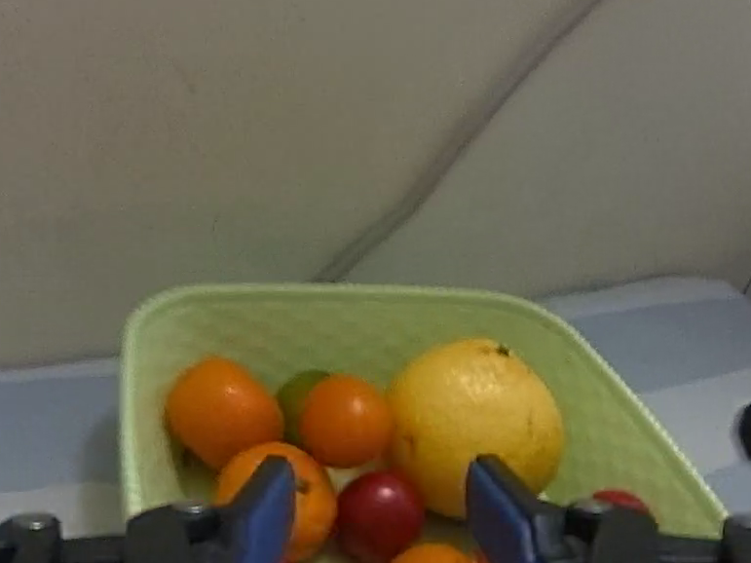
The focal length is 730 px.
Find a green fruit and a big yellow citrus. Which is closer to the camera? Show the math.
Green fruit: pixel (298, 390), depth ≈ 26.4 cm
Big yellow citrus: pixel (477, 425), depth ≈ 23.3 cm
Comparison: 23.3 < 26.4
Answer: big yellow citrus
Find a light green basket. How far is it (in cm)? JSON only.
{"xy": [612, 390], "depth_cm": 26.9}
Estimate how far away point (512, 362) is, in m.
0.249
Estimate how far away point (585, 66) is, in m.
0.338
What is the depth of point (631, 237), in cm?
44.5
